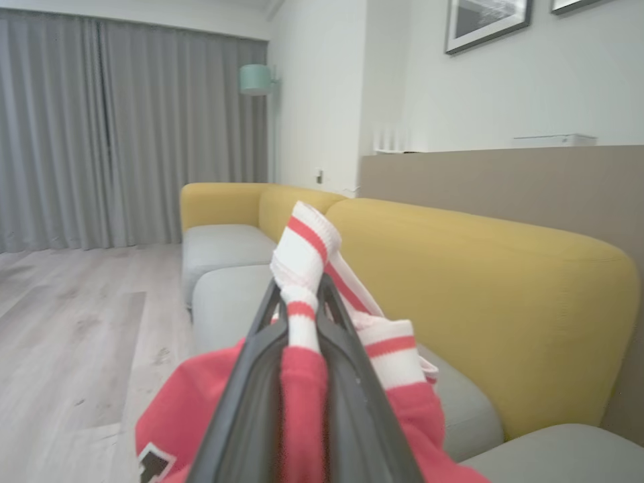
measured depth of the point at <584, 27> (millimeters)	1094
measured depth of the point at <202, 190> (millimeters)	2585
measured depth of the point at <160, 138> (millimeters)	3125
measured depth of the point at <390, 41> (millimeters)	1810
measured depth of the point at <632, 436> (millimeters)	763
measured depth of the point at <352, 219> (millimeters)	1395
